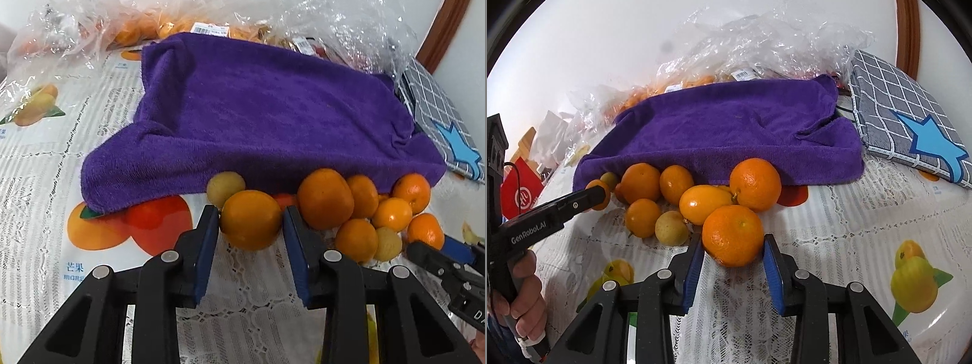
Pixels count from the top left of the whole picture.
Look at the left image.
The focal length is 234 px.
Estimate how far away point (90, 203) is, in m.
0.119
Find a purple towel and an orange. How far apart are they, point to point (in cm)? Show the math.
Purple towel: pixel (269, 113), depth ~ 23.7 cm
Orange: pixel (251, 219), depth ~ 11.1 cm
Difference across the image ~ 7.5 cm
Depth difference = 23.7 - 11.1 = 12.6 cm
Total distance = sqrt(difference across the image**2 + depth difference**2) = sqrt(7.5**2 + 12.6**2) = 14.7 cm
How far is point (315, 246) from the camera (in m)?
0.082
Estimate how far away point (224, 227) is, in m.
0.115
